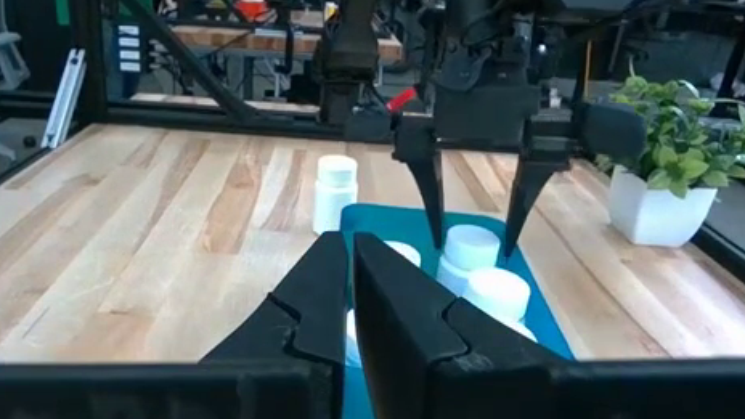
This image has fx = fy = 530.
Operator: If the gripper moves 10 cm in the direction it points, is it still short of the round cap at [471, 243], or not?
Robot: Yes
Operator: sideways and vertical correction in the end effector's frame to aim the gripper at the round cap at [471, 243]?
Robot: Right 8.1 cm, down 9.0 cm
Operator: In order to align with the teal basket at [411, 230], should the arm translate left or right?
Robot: Right
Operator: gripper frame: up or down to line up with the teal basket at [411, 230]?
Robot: Down
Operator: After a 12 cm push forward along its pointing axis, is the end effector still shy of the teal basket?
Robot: Yes
